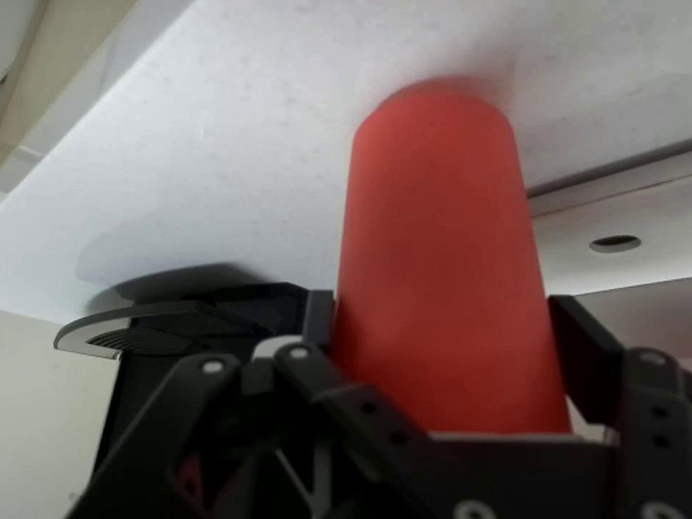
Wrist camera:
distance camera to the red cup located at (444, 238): 146mm
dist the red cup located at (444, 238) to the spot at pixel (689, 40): 93mm
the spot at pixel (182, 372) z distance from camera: 112mm
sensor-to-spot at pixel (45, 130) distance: 282mm
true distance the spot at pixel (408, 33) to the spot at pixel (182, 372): 119mm
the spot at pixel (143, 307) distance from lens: 366mm
